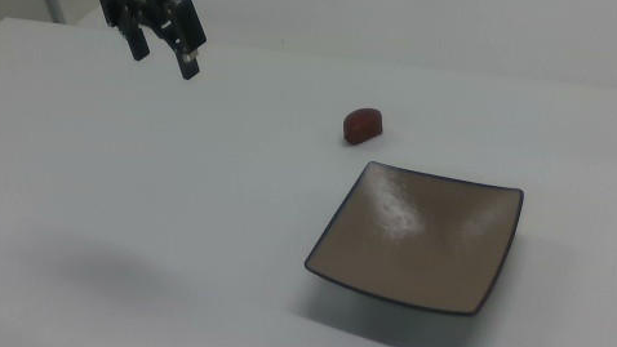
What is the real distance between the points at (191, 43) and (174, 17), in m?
0.037
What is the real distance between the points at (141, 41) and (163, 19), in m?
0.090
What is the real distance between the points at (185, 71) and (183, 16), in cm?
7.7
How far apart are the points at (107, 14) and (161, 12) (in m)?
0.111
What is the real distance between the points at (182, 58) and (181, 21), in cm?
5.8
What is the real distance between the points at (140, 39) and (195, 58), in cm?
10.0
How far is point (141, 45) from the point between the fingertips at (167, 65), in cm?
4.6
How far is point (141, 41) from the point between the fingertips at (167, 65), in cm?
4.8
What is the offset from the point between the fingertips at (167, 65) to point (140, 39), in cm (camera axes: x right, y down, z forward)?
-3.5, -3.2, 1.7
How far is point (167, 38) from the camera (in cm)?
86.4
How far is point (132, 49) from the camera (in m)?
0.942
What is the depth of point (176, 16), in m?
0.827
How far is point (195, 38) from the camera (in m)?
0.856
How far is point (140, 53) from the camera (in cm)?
95.2
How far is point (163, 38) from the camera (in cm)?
86.4
